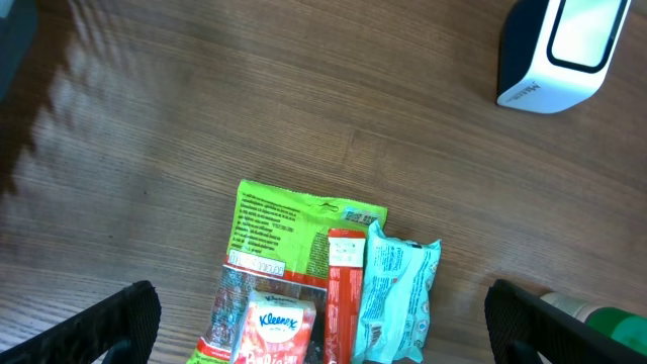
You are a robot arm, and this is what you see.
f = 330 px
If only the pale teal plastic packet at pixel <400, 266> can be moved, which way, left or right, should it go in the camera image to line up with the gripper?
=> left
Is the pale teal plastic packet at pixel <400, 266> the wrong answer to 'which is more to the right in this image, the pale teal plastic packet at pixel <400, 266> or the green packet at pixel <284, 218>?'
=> no
